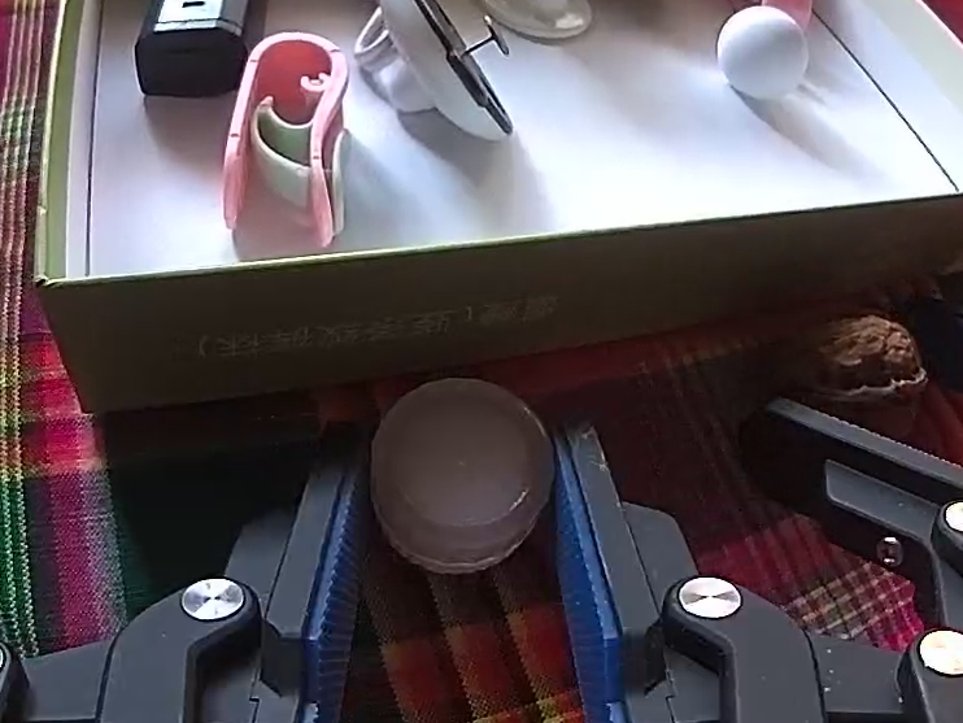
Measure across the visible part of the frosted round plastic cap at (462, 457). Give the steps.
True size ≈ 3.0 cm
Edges: (462, 378), (462, 574)
Size in pixels = 574 − 378 = 196 px
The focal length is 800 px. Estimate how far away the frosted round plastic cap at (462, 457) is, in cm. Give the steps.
Distance = focal length × true size / size in pixels = 800 × 3.0 / 196 = 12.2 cm
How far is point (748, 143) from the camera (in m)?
0.20
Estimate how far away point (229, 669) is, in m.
0.07
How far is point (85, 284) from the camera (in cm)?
9.7
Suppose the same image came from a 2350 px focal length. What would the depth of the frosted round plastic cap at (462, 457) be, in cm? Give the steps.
Distance = focal length × true size / size in pixels = 2350 × 3.0 / 196 = 36.0 cm
